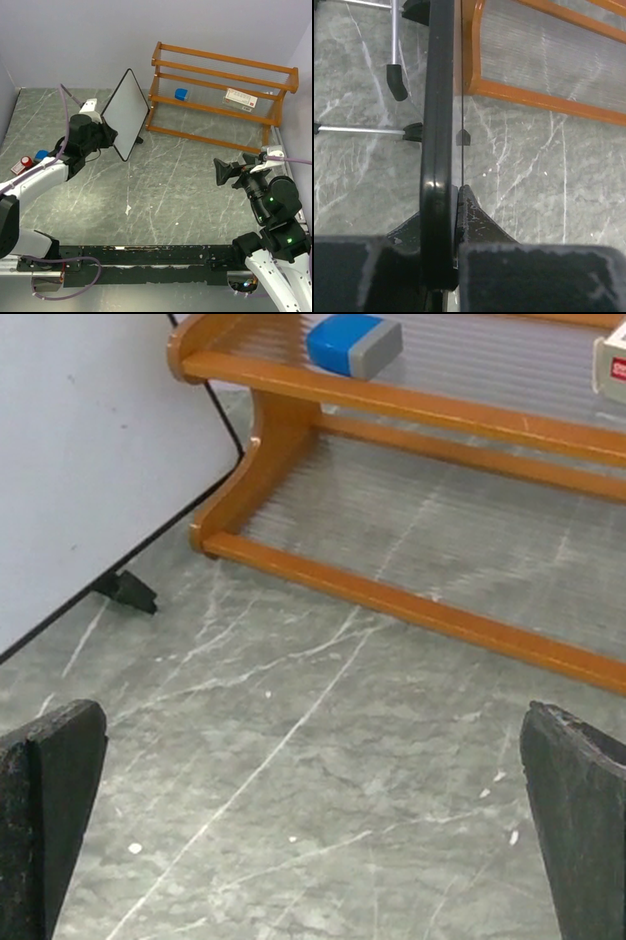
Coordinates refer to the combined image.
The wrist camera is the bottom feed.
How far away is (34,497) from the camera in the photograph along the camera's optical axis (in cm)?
49.5

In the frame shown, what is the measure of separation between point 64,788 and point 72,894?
344 millimetres

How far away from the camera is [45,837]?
0.123m

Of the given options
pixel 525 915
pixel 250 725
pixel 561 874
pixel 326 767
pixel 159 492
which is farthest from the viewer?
pixel 159 492

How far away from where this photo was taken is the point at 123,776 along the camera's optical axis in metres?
0.479

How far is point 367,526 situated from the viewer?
59.0cm

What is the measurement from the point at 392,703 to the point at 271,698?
84 millimetres

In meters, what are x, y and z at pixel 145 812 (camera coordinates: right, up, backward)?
(-0.105, -0.117, -0.458)

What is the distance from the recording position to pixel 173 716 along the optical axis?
1.651ft

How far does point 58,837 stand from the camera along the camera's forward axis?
12.8 centimetres

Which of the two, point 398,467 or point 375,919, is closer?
point 375,919

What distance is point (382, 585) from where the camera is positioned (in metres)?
0.530

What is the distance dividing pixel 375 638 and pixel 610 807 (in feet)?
1.370

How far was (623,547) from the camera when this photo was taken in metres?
0.529

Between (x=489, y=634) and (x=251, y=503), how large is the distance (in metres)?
0.241

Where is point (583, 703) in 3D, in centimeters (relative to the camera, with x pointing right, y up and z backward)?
(17.4, -4.9, -45.5)

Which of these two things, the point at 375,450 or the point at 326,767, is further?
the point at 375,450

